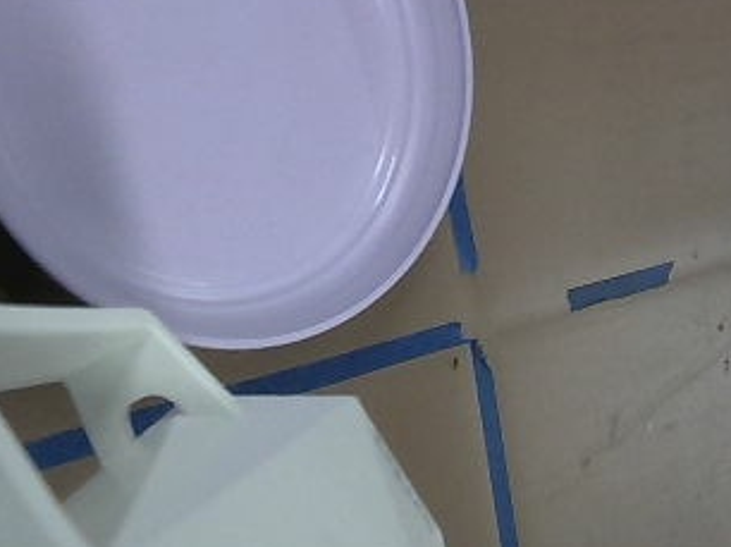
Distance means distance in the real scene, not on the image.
> If I drew a straight line from point <285, 304> to point <247, 115>, how long would it be? Round it.
3 inches
> In this picture, how far from the camera is point <287, 388>? Round it.
16 inches
> Give me the range from the camera to point <149, 180>. Round it.
14 inches
> closer one? point <84, 514> / point <247, 115>
point <84, 514>
> Checking: how far is point <84, 514> from point <381, 268>? Round it.
9 inches
